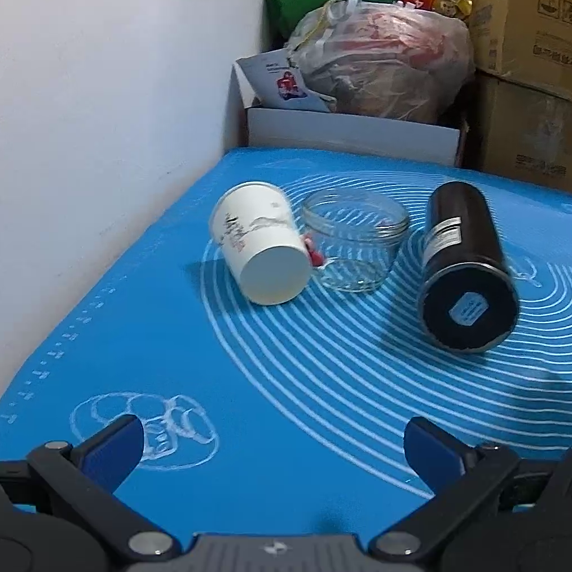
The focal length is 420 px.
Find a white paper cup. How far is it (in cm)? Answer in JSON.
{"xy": [254, 228], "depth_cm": 29.2}
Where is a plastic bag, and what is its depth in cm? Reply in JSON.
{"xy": [382, 60], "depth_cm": 63.7}
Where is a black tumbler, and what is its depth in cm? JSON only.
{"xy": [467, 299], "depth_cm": 24.8}
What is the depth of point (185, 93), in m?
0.482
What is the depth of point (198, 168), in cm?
57.5
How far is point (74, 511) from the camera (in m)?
0.066
